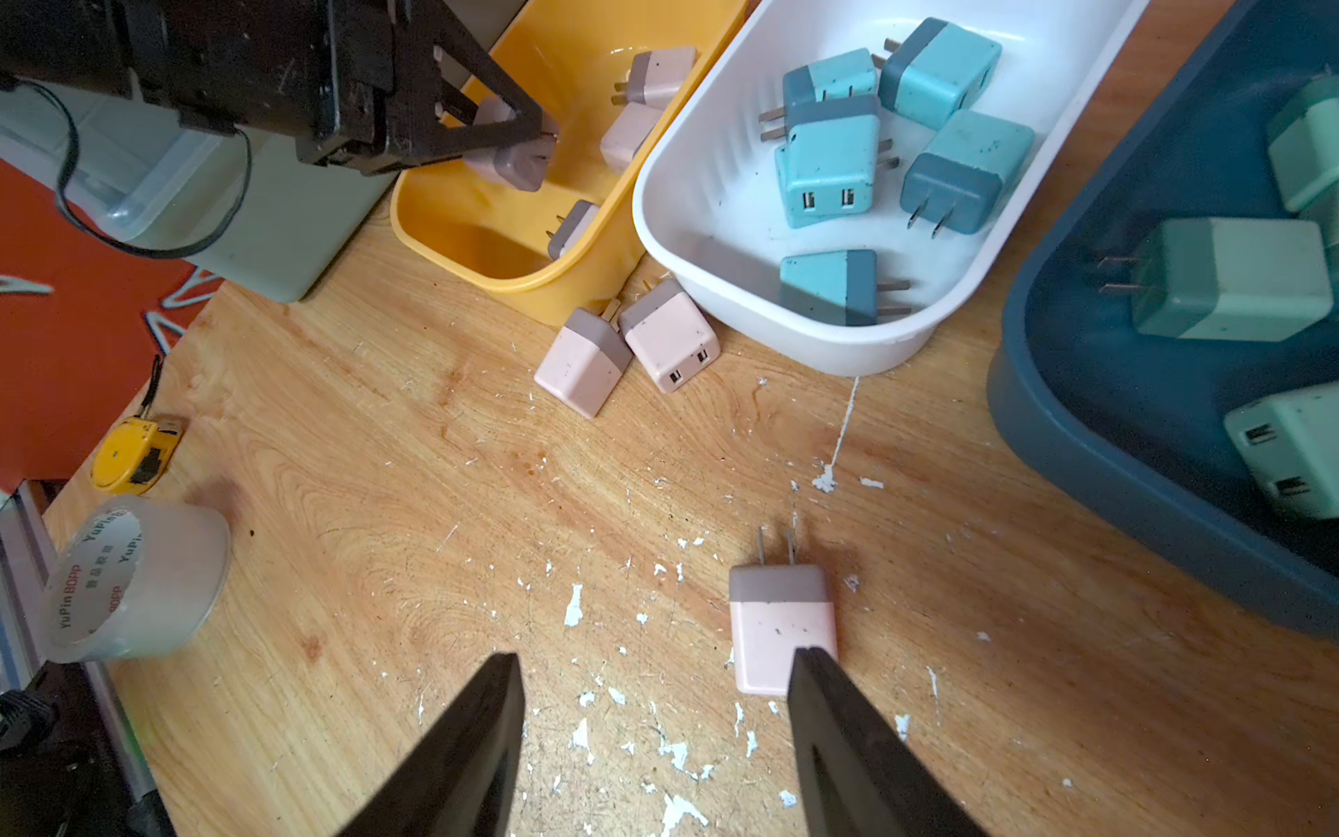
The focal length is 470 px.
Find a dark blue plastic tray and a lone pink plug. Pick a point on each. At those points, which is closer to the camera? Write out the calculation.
Dark blue plastic tray: pixel (1086, 465), depth ≈ 15.5 cm
Lone pink plug: pixel (779, 622), depth ≈ 19.0 cm
Compare the depths: 15.5 < 19.0
Answer: dark blue plastic tray
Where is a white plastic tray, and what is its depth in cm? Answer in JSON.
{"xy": [723, 238], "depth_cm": 29.0}
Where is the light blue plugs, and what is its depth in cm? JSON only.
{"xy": [824, 162], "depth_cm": 22.4}
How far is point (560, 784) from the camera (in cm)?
21.9
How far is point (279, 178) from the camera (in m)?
0.347
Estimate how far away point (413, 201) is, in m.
0.309
